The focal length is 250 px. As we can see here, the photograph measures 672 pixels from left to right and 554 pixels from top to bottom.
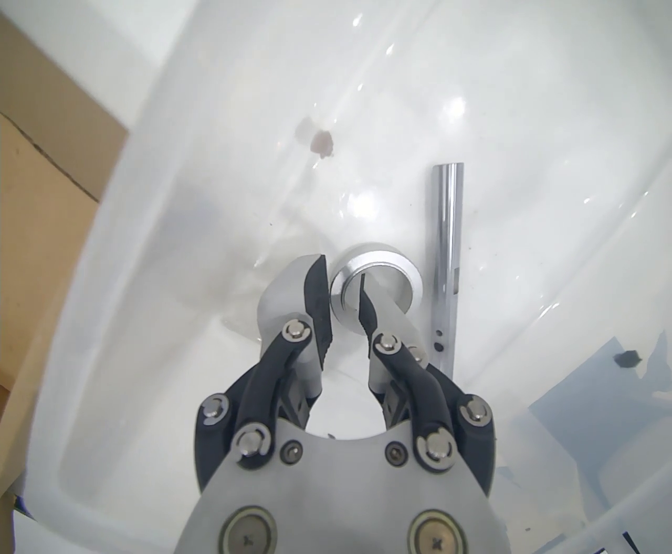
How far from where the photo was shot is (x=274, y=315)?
0.342 ft

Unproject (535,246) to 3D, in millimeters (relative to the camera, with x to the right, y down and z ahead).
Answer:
(132, -18, 153)

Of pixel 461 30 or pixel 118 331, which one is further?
pixel 118 331

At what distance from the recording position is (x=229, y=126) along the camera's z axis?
132 millimetres

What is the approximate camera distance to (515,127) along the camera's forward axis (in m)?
0.129

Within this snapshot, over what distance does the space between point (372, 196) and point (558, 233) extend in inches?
4.79

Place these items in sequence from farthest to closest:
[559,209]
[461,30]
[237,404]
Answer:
[559,209], [461,30], [237,404]

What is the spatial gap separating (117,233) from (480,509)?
0.637ft

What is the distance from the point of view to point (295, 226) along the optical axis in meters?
0.146

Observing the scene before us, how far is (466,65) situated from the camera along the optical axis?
121 mm

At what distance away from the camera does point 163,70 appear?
0.126 m

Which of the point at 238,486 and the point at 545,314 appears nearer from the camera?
the point at 238,486

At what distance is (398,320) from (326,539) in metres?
0.074

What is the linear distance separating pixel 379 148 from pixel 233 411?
0.135m

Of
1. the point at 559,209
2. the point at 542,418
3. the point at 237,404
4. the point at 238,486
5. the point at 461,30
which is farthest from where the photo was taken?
the point at 542,418

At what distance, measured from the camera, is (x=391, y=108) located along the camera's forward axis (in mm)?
127

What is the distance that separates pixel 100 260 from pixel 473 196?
22.4cm

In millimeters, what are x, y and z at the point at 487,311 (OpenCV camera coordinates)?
(109, 24, 167)

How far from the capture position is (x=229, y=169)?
137 mm

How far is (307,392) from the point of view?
98mm

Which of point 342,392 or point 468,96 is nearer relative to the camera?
point 468,96

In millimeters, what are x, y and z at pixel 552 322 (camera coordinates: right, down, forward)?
(162, 33, 172)

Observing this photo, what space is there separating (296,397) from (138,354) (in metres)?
0.143
